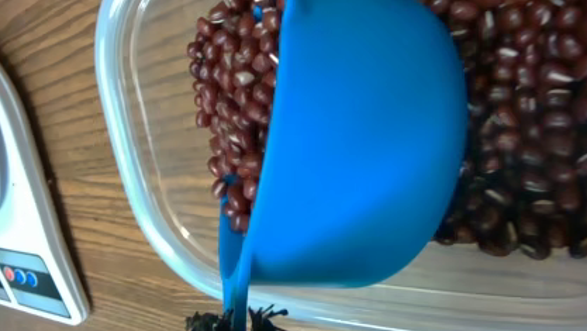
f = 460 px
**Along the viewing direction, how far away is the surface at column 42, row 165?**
Maybe 286 millimeters.

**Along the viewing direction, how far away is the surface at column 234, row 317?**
Maybe 86 millimeters.

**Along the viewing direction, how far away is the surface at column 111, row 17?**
Maybe 132 millimeters.

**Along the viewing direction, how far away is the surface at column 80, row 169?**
Maybe 272 millimeters.

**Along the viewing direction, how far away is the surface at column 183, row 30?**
Maybe 209 millimeters.

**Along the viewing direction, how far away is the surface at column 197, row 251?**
Maybe 158 millimeters.

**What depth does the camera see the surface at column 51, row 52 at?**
Estimated at 251 millimeters.

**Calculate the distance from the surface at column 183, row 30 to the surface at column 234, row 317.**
158 millimeters

